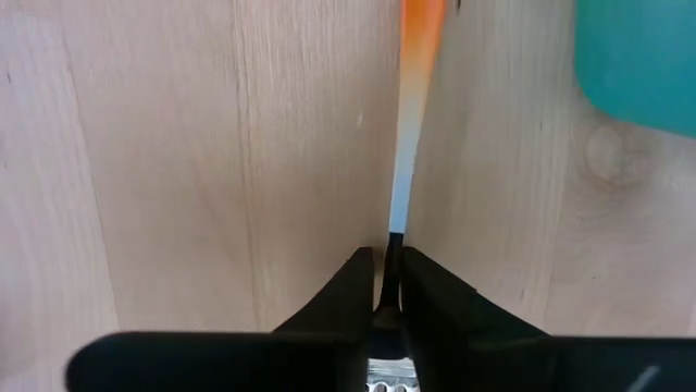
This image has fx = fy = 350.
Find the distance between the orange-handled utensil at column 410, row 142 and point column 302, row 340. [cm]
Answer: 7.2
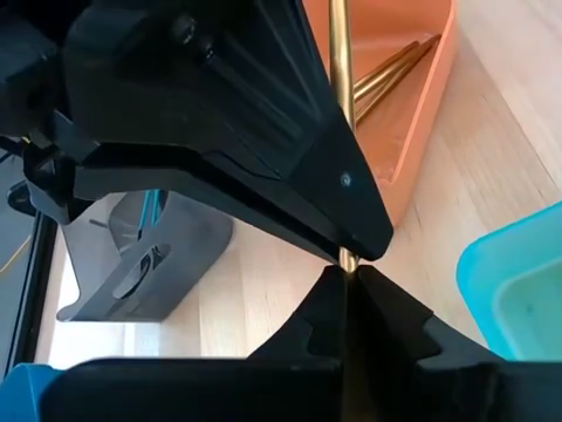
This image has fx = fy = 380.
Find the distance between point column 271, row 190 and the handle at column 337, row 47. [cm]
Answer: 3.9
